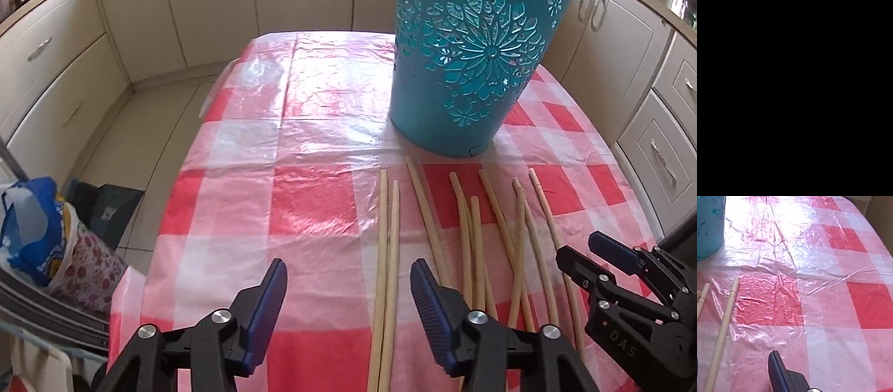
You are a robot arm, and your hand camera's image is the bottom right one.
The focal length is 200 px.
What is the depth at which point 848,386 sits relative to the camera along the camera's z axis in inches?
5.28

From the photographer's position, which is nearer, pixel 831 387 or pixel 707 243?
pixel 831 387

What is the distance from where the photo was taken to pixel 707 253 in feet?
0.62

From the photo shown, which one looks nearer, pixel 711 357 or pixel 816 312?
pixel 711 357

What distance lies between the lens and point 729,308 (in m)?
0.16

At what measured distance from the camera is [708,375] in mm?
116

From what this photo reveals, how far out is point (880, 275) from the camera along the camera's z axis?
0.23 metres

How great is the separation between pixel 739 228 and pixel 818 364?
18.6cm

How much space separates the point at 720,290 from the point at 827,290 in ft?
0.33

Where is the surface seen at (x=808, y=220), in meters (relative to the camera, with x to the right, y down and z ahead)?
(0.025, -0.106, 0.282)

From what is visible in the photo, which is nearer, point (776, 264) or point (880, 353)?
point (880, 353)

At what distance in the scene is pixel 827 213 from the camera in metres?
0.31

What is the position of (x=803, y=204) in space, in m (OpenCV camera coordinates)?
(0.022, -0.150, 0.318)

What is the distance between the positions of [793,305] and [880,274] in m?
0.13

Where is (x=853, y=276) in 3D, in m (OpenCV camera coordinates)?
(0.067, -0.020, 0.219)

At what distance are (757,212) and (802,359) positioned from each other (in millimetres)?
218

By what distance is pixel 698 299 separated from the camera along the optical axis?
15.4cm

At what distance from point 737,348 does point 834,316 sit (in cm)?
8.9

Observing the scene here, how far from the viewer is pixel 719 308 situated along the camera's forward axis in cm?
15.4

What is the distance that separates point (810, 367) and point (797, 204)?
0.27 metres

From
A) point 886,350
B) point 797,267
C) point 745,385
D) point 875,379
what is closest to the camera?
point 745,385

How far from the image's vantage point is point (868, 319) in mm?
182

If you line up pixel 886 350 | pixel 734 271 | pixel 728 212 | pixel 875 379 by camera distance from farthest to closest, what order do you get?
pixel 728 212
pixel 734 271
pixel 886 350
pixel 875 379
